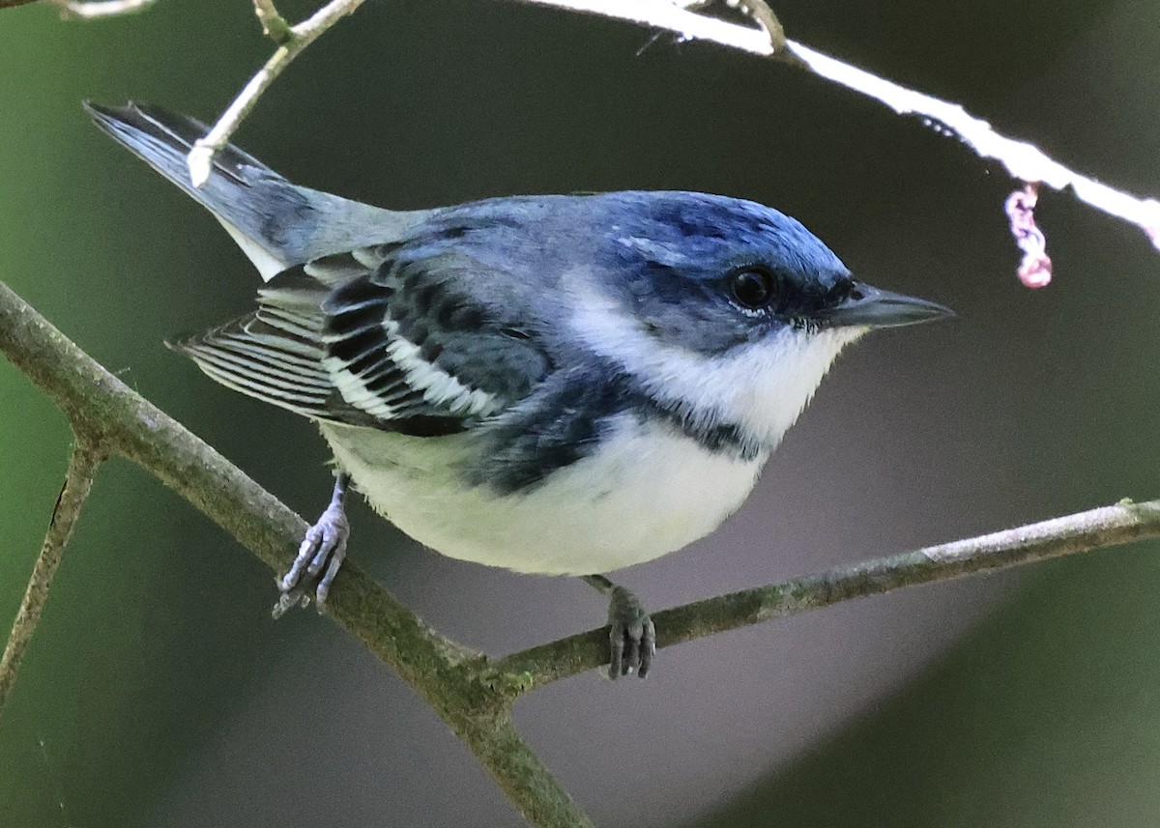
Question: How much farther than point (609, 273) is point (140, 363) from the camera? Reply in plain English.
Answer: Estimated 8.7 centimeters.

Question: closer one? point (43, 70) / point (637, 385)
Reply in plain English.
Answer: The nearer one is point (637, 385).

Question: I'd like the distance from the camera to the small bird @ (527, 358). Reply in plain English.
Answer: Roughly 18.7 centimeters.

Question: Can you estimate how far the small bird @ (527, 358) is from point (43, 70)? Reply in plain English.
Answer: That's roughly 12.8 centimeters.

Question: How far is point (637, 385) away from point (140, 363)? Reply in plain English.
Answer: Somewhere around 12.7 centimeters.

